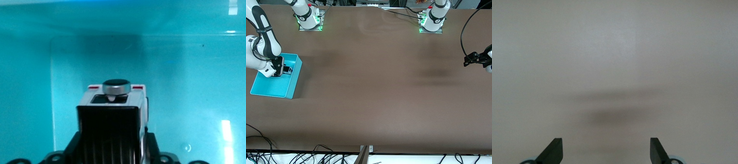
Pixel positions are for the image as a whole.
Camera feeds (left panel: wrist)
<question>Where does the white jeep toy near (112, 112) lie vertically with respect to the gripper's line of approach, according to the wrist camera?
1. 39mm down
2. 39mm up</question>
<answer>2. 39mm up</answer>
